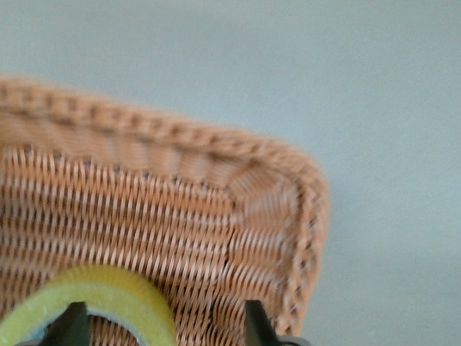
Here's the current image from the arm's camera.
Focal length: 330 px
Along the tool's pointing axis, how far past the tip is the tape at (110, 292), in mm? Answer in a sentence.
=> The forward distance from the fingertips along the gripper's axis to the tape at (110, 292) is 20 millimeters.
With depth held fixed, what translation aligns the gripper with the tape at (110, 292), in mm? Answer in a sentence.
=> To line the gripper up with the tape at (110, 292), it should move 32 millimeters to the left and 2 millimeters up.
